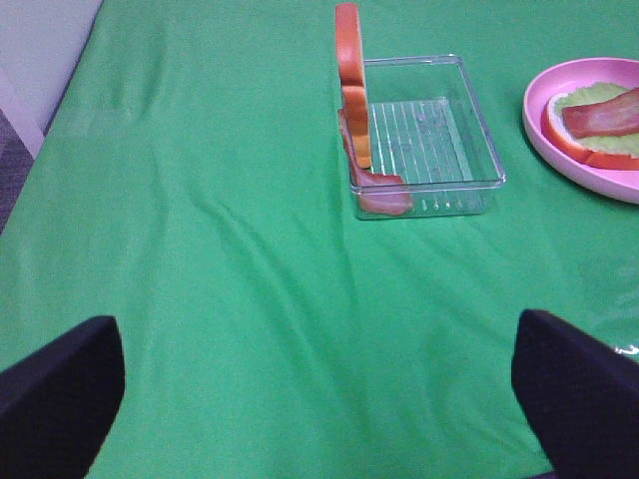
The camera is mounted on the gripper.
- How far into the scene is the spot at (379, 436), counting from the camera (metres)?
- The spot at (379, 436) sits about 0.338 metres away.
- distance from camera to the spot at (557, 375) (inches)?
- Somewhere near 4.0 inches.
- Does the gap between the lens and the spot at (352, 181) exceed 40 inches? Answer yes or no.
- no
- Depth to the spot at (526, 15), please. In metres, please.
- Approximately 0.670 metres.
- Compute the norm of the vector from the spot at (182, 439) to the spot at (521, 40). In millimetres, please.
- Approximately 594 millimetres.
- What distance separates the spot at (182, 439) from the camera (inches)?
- Estimated at 13.4 inches.
